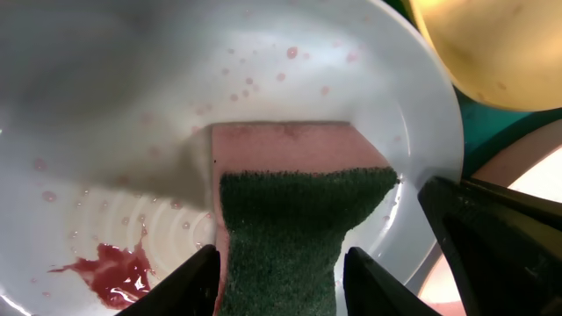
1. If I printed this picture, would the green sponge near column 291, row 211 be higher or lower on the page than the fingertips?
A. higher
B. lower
A.
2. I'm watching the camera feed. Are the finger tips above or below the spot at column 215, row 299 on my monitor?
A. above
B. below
A.
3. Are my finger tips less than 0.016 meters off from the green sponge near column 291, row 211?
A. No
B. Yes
A.
